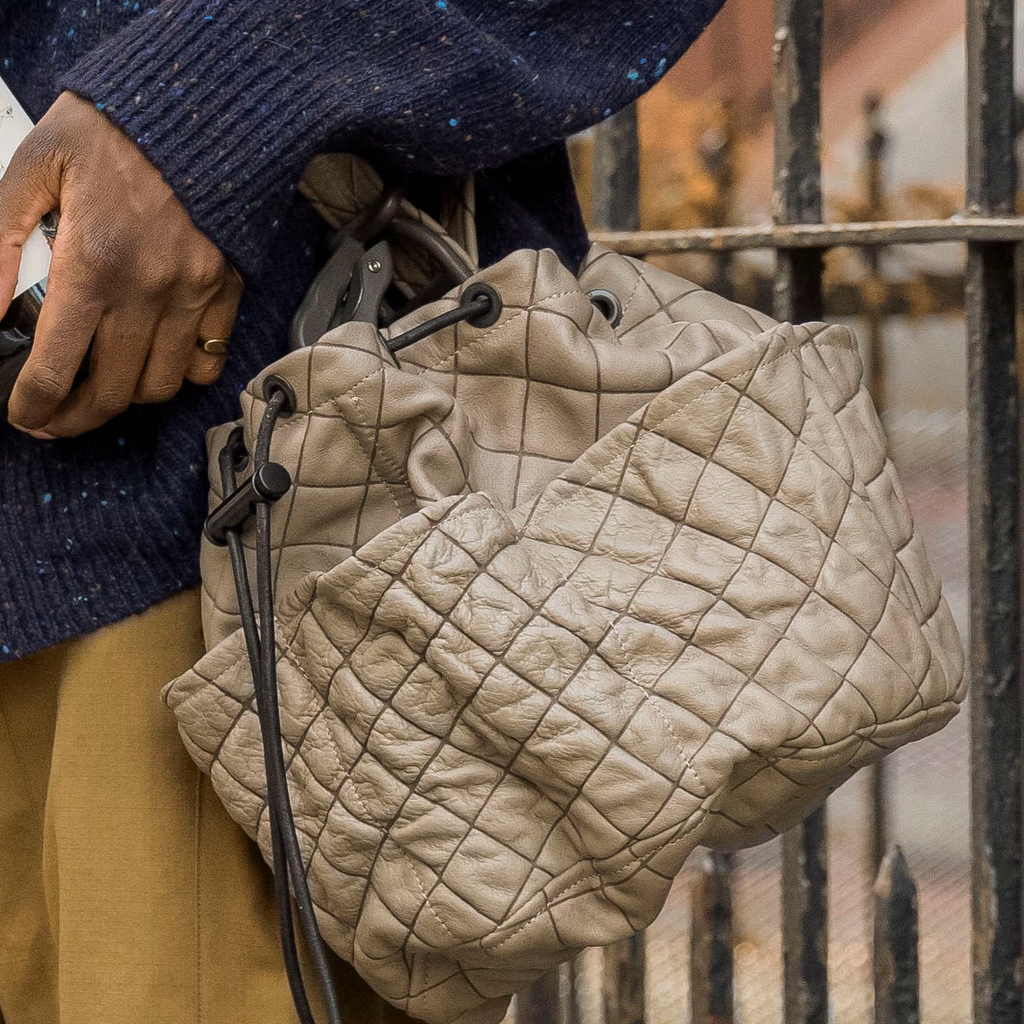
> Give me the depth of the drawstring bucket bag at pixel (548, 613).
(A) 101.9 cm
(B) 211.9 cm
(C) 440.4 cm
(A) 101.9 cm
> Say how far the drawstring bucket bag at pixel (548, 613) is from the black drawstring cord at pixel (270, 704).
(A) 5.7 cm
(B) 11.0 cm
(B) 11.0 cm
> Is it more than 200 cm from the camera to the black drawstring cord at pixel (270, 704)?
(A) No
(B) Yes
(A) No
> Length of the straight line joining the point at (546, 319) and the point at (222, 652)?
(A) 17.7 cm
(B) 8.8 cm
(C) 35.6 cm
(A) 17.7 cm
> Calculate the distance from the point at (137, 466) to the point at (428, 438).
(A) 9.2 cm
(B) 6.4 cm
(C) 13.1 cm
(D) 4.5 cm
(C) 13.1 cm
> Range to the point at (222, 652)?
(A) 950.7 cm
(B) 459.1 cm
(C) 221.7 cm
(D) 107.1 cm
(D) 107.1 cm
> Estimate depth: the point at (137, 466).
(A) 25.4 cm
(B) 111.5 cm
(C) 53.2 cm
(B) 111.5 cm
